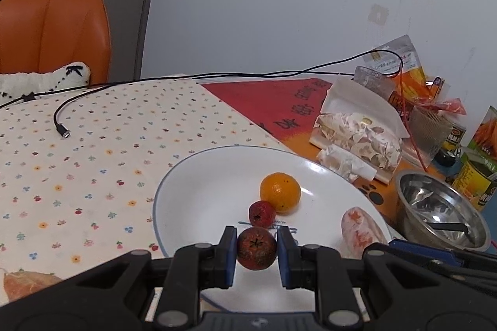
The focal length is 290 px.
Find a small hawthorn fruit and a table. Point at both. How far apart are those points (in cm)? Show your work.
Small hawthorn fruit: at (262, 213), depth: about 25.1 cm
Table: at (64, 177), depth: about 24.9 cm
Gap across the image: about 20.2 cm
Depth gap = 25.1 - 24.9 = 0.2 cm
Total distance = sqrt(gap across the image^2 + depth gap^2) = sqrt(20.2^2 + 0.2^2) = 20.2 cm
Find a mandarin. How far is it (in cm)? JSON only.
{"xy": [279, 191], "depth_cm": 26.8}
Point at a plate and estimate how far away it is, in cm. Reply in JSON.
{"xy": [190, 200], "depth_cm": 24.7}
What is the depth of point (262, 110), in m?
0.52
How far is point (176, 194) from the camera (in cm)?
23.6
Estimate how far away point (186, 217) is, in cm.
23.5
